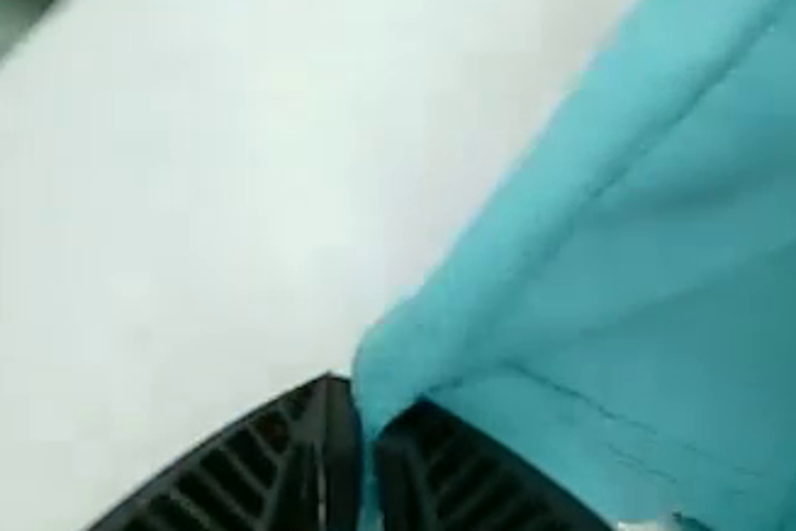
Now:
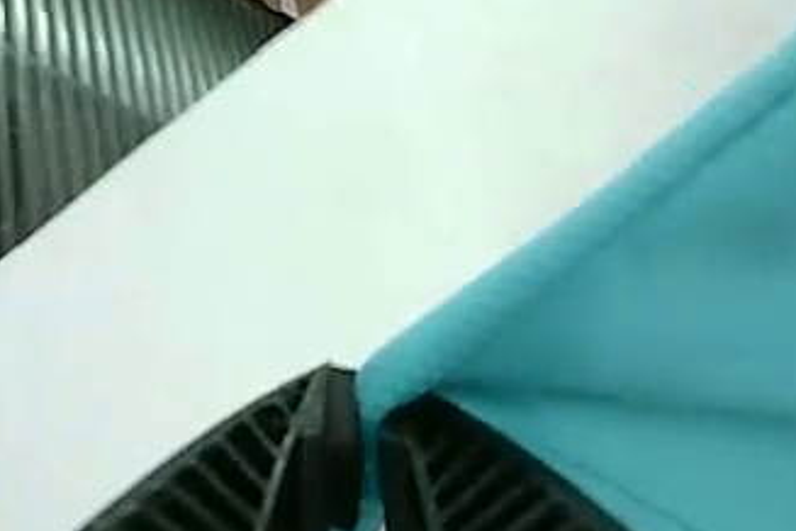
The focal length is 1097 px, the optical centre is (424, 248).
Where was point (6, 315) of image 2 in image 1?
out of view
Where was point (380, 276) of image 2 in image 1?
[206, 193]
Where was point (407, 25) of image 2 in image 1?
out of view
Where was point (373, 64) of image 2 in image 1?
[175, 7]
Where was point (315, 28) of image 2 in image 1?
out of view
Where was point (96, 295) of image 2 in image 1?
out of view
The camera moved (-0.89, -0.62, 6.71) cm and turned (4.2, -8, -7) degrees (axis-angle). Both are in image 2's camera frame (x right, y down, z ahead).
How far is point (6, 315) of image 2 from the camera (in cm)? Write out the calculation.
Match in image 1: out of view, so can't triangulate
Depth ≈ 51.4 cm
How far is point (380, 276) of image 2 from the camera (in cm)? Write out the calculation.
Match in image 1: (206, 193)
Lens distortion: small
Without the rotation = (206, 193) rotated by (-4.2, 8, 7) degrees = (365, 257)
Shift in y = 257 − 276 = -19 px
Pixels from centre = 257 − 248 = 9 px
Depth = (focal length × move down − pixels from centre × move ahead) / shift = (1097 × (-0.62) − 9 × 6.71) / (-19) = (-680.14 − 60.39) / (-19) = -740.53 / (-19) = 39.0 cm
